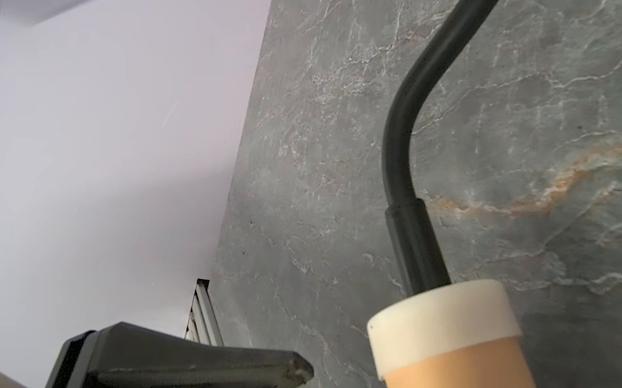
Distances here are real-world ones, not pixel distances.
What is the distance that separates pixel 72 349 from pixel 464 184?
181 millimetres

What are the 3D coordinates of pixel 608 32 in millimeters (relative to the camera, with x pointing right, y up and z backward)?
(101, 51, -145)

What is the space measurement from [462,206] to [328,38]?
22.3cm

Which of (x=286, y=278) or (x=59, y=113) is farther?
(x=59, y=113)

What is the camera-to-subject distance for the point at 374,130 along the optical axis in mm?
277

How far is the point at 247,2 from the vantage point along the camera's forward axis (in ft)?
1.979

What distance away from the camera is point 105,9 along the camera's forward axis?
0.557 meters

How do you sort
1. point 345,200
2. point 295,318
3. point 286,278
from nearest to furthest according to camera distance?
1. point 345,200
2. point 295,318
3. point 286,278

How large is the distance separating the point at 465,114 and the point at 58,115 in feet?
1.737

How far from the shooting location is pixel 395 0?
0.279 metres

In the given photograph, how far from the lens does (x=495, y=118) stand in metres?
0.185

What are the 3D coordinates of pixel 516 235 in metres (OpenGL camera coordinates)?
(0.080, -0.015, -0.165)

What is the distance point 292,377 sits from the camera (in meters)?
0.167

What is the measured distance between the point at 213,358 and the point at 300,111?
0.268 meters

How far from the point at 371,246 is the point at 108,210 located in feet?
1.510

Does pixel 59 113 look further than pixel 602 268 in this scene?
Yes

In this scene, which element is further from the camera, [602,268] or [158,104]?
[158,104]

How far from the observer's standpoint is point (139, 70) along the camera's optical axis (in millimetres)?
580

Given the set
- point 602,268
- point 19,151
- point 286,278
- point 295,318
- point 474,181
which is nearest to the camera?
point 602,268

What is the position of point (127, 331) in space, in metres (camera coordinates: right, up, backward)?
(-0.074, -0.052, -0.181)

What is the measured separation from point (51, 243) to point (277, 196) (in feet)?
1.150

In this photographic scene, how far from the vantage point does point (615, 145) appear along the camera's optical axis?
0.137 m

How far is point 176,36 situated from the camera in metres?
0.586
